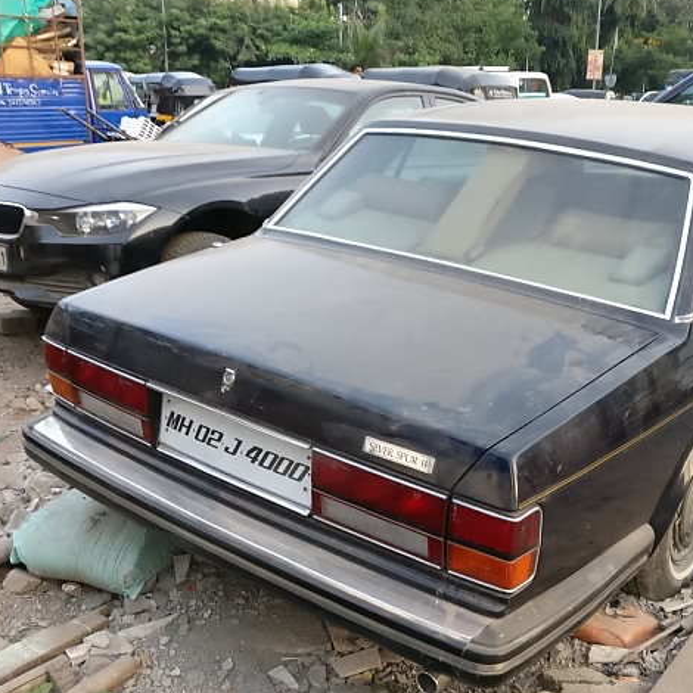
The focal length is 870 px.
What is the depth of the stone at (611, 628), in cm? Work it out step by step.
Opposite edges: (583, 623), (657, 632)
True size ≈ 26.0 cm
Size in the image = √((657 - 583)² + (632 - 623)²) = 75 px
Depth = focal length × true size / size in the image = 870 × 26.0 / 75 = 301.6 cm
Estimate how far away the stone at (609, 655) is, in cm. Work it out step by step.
Opposite edges: (589, 648), (631, 652)
True size ≈ 14.2 cm
Size in the image = √((631 - 589)² + (652 - 648)²) = 42 px
Depth = focal length × true size / size in the image = 870 × 14.2 / 42 = 294.1 cm
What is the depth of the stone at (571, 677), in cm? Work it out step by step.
Opposite edges: (541, 684), (613, 680)
True size ≈ 23.5 cm
Size in the image = √((613 - 541)² + (684 - 680)²) = 72 px
Depth = focal length × true size / size in the image = 870 × 23.5 / 72 = 284.0 cm
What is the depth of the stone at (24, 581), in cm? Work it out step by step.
Opposite edges: (2, 583), (42, 583)
True size ≈ 14.0 cm
Size in the image = 42 - 2 = 40 px
Depth = focal length × true size / size in the image = 870 × 14.0 / 40 = 304.5 cm
